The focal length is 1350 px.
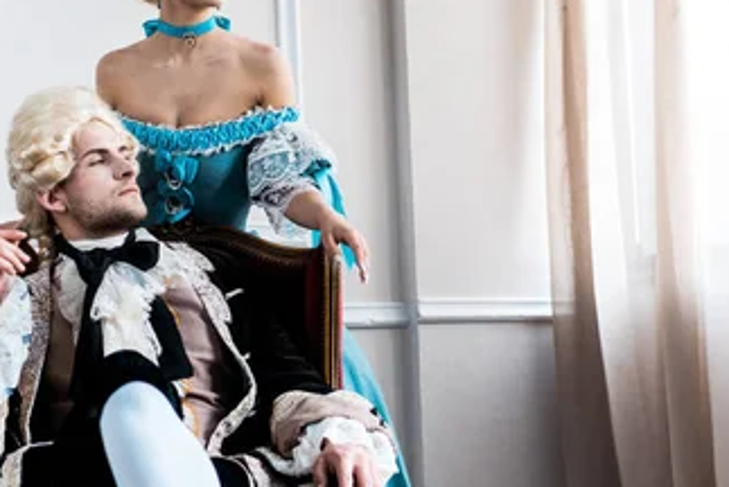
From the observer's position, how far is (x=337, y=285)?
2.03 m

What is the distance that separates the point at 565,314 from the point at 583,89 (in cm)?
57

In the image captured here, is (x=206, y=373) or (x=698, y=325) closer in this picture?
(x=206, y=373)

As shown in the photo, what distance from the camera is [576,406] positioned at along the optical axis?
336cm

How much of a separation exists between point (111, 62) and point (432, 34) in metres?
1.29

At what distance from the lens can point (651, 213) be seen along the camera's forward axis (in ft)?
10.6

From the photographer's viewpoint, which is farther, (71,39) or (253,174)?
(71,39)

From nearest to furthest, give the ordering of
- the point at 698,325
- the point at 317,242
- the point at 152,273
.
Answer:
the point at 152,273, the point at 317,242, the point at 698,325

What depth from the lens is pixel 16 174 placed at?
1.92m

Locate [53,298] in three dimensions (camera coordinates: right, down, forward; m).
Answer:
(-0.44, 0.08, 1.92)

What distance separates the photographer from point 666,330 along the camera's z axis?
3.03m

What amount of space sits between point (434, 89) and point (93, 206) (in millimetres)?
1629

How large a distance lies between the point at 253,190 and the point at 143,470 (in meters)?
0.73

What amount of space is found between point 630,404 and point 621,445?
0.10 metres

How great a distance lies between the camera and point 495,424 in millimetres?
3416

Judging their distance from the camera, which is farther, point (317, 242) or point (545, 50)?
point (545, 50)

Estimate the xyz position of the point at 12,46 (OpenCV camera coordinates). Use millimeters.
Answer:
(-770, -432, 3005)

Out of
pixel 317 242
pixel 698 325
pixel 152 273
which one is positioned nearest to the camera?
pixel 152 273

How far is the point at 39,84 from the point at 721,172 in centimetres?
153

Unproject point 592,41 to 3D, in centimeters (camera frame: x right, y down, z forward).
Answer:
(57, -51, 340)

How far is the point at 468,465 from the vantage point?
336 centimetres

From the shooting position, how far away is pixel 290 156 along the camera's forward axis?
220 centimetres

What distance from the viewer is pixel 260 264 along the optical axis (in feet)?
6.85
